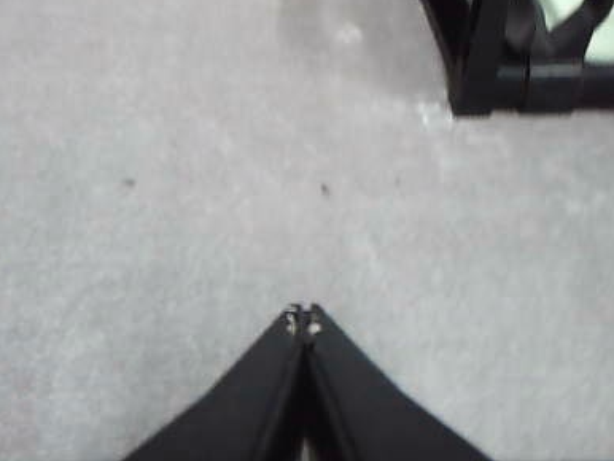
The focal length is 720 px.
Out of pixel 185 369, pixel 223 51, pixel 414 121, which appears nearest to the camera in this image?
pixel 185 369

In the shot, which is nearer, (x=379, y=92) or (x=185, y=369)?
(x=185, y=369)

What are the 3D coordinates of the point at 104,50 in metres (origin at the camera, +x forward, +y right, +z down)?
(0.326, -0.093, -0.083)

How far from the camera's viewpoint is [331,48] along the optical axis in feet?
1.114

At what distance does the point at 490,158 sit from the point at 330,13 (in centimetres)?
12.4

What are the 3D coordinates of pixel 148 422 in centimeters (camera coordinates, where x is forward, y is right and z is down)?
(20.7, -4.4, 5.4)

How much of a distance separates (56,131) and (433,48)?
17.8 centimetres

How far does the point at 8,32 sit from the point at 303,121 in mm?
147

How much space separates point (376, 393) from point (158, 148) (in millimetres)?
206

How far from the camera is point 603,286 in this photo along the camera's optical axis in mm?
248

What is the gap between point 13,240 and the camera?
0.812 ft

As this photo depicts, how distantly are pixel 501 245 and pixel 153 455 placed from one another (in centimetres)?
19.8

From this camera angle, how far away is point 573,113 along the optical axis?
0.316m

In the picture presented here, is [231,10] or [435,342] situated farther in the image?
[231,10]

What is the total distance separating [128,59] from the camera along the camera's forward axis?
1.058 ft

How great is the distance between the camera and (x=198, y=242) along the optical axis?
0.253 m

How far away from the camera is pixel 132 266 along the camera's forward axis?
24.4 centimetres

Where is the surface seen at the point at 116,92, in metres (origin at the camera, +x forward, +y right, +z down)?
(0.306, -0.081, -0.059)

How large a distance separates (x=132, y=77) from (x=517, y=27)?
17.0cm

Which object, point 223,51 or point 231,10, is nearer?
point 223,51

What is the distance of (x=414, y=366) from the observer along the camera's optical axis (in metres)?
0.225

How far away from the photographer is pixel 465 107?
0.307 meters

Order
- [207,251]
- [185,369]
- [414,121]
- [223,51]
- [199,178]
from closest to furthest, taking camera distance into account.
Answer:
[185,369] → [207,251] → [199,178] → [414,121] → [223,51]
